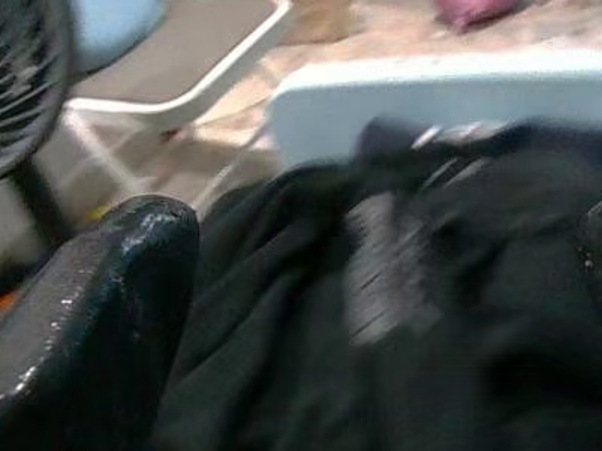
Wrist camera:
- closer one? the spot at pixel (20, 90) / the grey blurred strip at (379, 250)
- the grey blurred strip at (379, 250)
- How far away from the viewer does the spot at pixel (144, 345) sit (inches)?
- 3.1 in
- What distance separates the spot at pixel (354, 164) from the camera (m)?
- 0.323 m
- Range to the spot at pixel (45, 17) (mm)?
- 499 mm
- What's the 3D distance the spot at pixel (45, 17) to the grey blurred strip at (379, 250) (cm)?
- 36.8 cm
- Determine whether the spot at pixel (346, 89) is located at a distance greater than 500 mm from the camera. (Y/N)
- N
